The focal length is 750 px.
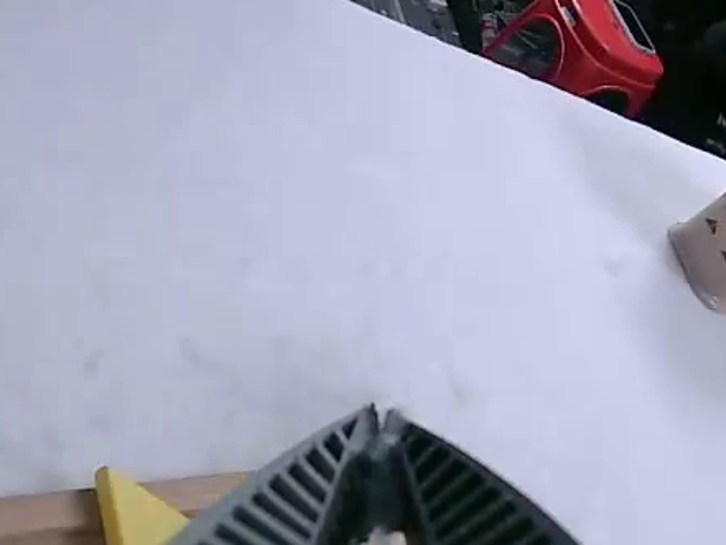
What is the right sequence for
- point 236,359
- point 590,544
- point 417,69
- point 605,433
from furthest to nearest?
point 417,69 > point 605,433 > point 590,544 > point 236,359

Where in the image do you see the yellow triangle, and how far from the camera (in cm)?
[127,516], 18.7 cm

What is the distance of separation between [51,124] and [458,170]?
0.176m

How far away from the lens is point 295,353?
0.254 metres

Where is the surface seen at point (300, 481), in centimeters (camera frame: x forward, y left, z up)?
(10.9, 0.9, -3.0)

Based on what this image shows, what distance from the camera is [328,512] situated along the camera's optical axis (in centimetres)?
10.2

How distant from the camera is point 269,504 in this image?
10.2cm

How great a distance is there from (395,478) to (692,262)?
0.351 m

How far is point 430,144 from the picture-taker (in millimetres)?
349

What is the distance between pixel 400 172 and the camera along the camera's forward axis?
0.327m

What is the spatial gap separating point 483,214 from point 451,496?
25.0 centimetres

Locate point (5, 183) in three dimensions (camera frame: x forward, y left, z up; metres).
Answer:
(0.233, 0.107, 0.027)

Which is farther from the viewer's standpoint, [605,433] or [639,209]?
[639,209]

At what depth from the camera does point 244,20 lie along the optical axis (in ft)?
1.073

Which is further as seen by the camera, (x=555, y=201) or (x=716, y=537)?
(x=555, y=201)

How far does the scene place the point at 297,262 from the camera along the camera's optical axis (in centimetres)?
27.3

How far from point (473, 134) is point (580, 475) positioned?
17.1 cm

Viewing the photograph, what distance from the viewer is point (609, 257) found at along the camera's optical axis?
379 mm
